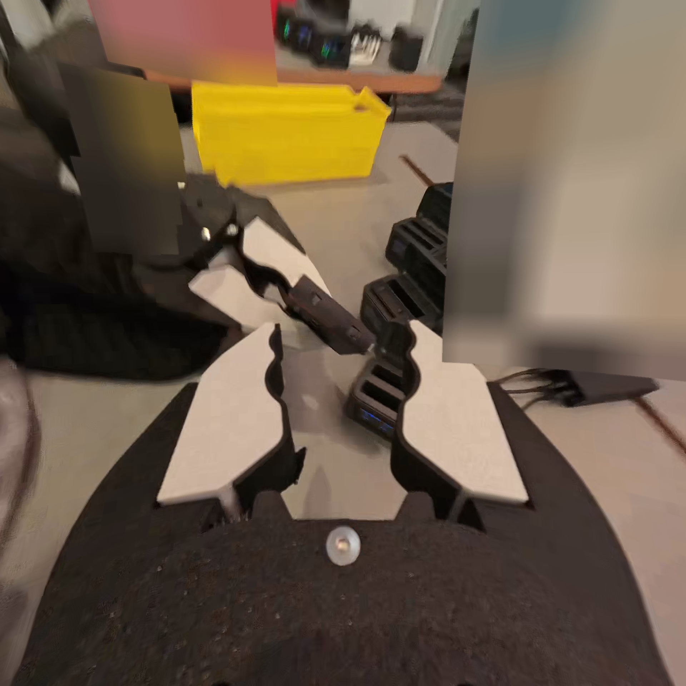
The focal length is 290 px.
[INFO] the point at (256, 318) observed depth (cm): 18.0
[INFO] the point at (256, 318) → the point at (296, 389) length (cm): 12.0
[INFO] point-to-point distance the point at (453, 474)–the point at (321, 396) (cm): 22.3
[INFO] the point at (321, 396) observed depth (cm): 28.2
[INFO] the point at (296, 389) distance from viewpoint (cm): 28.2
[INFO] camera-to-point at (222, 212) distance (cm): 18.6
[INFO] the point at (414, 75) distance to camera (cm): 63.0
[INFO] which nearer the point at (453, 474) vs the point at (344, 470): point at (453, 474)
